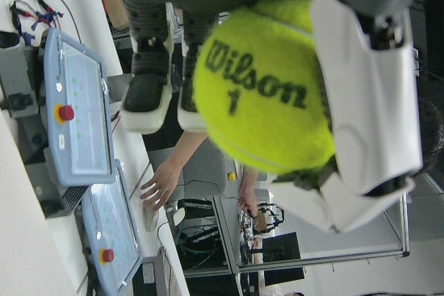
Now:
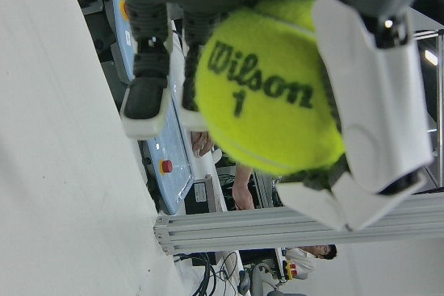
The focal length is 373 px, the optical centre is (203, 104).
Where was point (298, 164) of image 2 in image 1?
moved
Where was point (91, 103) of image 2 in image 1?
[0, 241]
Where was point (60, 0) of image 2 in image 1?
out of view
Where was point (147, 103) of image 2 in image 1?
moved
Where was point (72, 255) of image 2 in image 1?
out of view
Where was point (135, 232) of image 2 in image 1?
out of view
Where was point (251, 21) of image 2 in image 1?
moved
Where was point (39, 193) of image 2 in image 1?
out of view
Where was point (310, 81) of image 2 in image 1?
moved
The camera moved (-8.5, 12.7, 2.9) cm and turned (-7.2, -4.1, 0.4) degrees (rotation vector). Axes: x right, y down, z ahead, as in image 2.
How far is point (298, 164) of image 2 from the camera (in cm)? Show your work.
Match in image 1: it moved, so can't triangulate
Depth ≈ 10.9 cm
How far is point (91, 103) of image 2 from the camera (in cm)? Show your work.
Match in image 1: (0, 241)
Lens distortion: small
With the camera's turn undone = (0, 241) rotated by (7.2, 4.1, -0.4) degrees = (41, 187)
Parallax in y = 187 - 103 = 84 px
Pixels from centre = 187 - 104 = 83 px
Depth = (focal length · move down - pixels from centre · move ahead) / parallax = (373 · 12.7 - 83 · 2.9) / 84 = (4737.1 - 240.7) / 84 = 4496.4 / 84 = 53.5 cm
